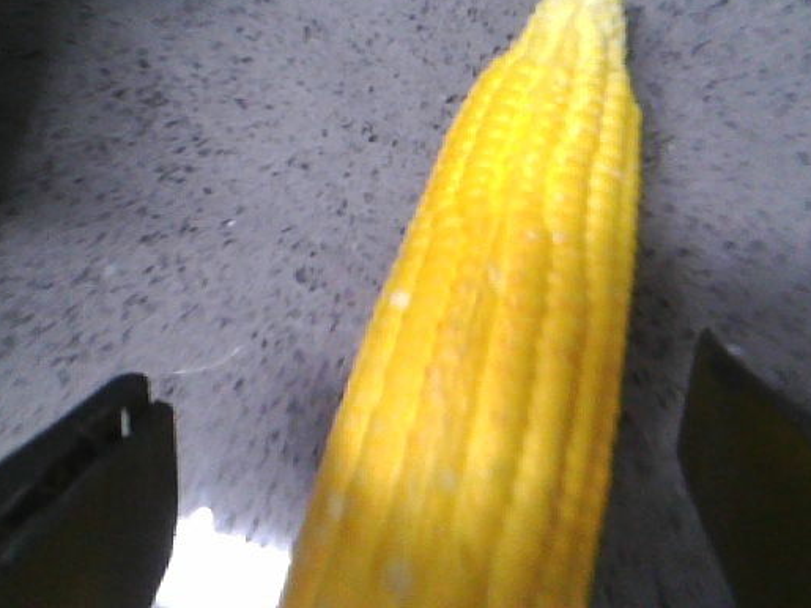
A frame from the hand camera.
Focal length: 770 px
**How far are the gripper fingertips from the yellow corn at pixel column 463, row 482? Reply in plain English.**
Roughly 0.6 in.

